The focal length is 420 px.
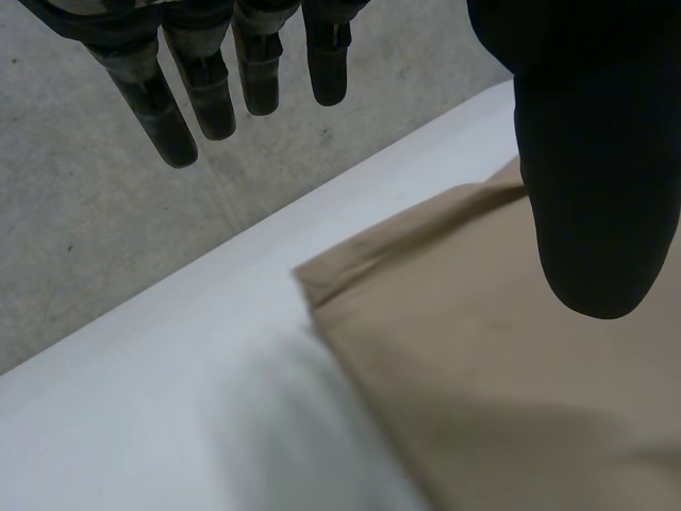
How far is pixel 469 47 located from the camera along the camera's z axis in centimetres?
85.5

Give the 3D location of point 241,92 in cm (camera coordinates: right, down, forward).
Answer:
(-15.2, -25.2, 62.9)

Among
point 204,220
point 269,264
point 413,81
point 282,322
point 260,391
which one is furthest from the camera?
point 413,81

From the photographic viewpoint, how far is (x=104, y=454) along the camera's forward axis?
28.1 centimetres

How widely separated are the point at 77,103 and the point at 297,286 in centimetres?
39.6

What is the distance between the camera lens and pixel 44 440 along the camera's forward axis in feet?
1.095

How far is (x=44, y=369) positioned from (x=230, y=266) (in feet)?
0.795

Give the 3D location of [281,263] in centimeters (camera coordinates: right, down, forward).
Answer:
(-6.7, 0.5, 46.7)

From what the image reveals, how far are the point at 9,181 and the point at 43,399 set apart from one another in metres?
0.278

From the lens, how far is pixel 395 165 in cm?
64.4

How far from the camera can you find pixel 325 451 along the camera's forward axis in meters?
0.213

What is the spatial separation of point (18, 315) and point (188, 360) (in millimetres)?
339

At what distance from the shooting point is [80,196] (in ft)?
1.796

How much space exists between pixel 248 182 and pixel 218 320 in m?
0.320

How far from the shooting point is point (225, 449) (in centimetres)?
23.8

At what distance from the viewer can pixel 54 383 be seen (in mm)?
430

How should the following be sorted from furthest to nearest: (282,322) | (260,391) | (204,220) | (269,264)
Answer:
(204,220)
(269,264)
(282,322)
(260,391)

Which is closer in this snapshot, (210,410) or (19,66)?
(210,410)

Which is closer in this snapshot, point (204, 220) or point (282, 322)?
point (282, 322)

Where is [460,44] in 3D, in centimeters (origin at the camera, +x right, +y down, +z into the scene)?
(24.1, -43.6, 84.1)

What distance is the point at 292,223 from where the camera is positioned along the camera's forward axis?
595 mm

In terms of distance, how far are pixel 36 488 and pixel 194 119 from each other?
48.1cm

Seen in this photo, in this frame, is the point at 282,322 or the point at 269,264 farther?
the point at 269,264
